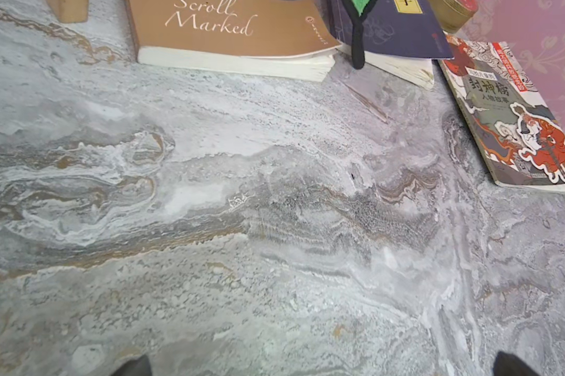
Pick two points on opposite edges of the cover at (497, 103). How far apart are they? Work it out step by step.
Actual size ≈ 22.7 cm
Edge pixels: (459, 38), (546, 185)
Size in pixels = √((546 − 459)² + (185 − 38)²) = 171 px
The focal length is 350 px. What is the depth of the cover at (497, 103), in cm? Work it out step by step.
Depth = focal length × actual size / size in pixels = 350 × 22.7 / 171 = 46.5 cm
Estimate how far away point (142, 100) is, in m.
0.21
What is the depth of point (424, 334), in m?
0.23
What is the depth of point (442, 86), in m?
0.43
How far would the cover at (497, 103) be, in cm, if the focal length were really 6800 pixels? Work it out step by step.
Depth = focal length × actual size / size in pixels = 6800 × 22.7 / 171 = 902.7 cm
